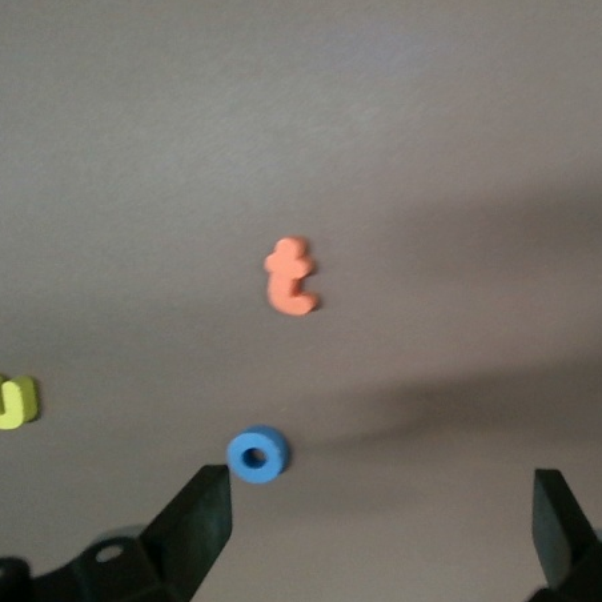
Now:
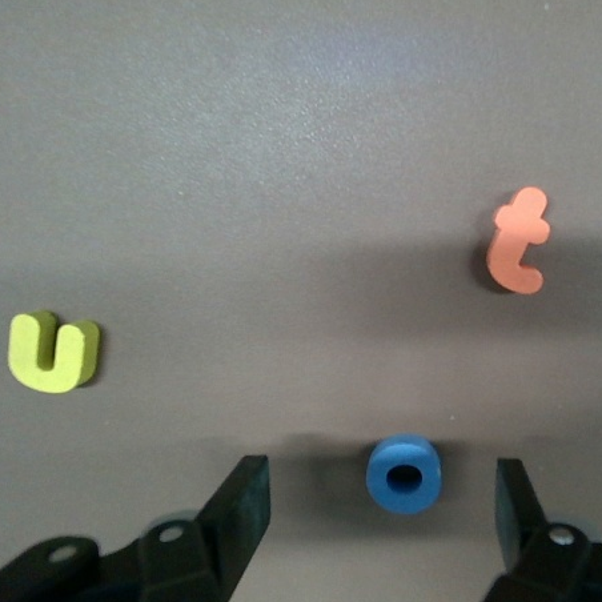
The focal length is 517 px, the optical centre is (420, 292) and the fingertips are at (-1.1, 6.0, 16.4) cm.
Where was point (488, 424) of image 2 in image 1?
[309, 409]
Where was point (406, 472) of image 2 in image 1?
[255, 453]
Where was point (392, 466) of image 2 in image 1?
[243, 450]
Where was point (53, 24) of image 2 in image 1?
out of view
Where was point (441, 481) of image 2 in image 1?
[285, 455]
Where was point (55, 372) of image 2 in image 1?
[6, 415]
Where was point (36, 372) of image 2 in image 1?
out of view
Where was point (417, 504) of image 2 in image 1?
[268, 473]
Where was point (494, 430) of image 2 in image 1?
[316, 414]
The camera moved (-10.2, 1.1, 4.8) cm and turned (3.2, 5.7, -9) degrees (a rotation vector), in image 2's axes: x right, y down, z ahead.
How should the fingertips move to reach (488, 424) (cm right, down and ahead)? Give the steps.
In image 1: (309, 409)
Lens distortion: small
Corrected for the turn = (309, 409) rotated by (-3.2, -5.7, 9) degrees = (232, 420)
Disparity in x = 232 − 488 = -256 px
Pixels from centre = 232 − 420 = -188 px
Depth = (focal length × move right − pixels from centre × move ahead) / disparity = (517 × (-10.2) − (-188) × 4.8) / (-256) = (-5273.4 − (-902.4)) / (-256) = -4371 / (-256) = 17.1 cm
Right of the camera = (x − centre x) × depth / focal length = (488 − 420) × 17.1 / 517 = 2.2 cm
Down from the camera = (y − centre y) × depth / focal length = (424 − 292) × 17.1 / 517 = 4.4 cm
From the fingertips = (right, down, depth) − fingertips = (2.2, 4.4, 17.1) − (-1.1, 6.0, 16.4) = (3.3, -1.6, 0.7) cm
Would closing now pinch that exact spot? maybe
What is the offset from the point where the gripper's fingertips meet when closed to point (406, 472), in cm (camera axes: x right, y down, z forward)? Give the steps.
In image 1: (255, 453)
Lens distortion: small
Corrected for the turn = (255, 453) rotated by (-3.2, -5.7, 9) degrees = (165, 459)
Disparity in x = 165 − 406 = -241 px
Pixels from centre = 165 − 420 = -255 px
Depth = (focal length × move right − pixels from centre × move ahead) / disparity = (517 × (-10.2) − (-255) × 4.8) / (-241) = (-5273.4 − (-1224)) / (-241) = -4049.4 / (-241) = 16.8 cm
Right of the camera = (x − centre x) × depth / focal length = (406 − 420) × 16.8 / 517 = -0.5 cm
Down from the camera = (y − centre y) × depth / focal length = (472 − 292) × 16.8 / 517 = 5.8 cm
From the fingertips = (right, down, depth) − fingertips = (-0.5, 5.8, 16.8) − (-1.1, 6.0, 16.4) = (0.6, -0.2, 0.4) cm
Would closing now pinch that exact spot? yes
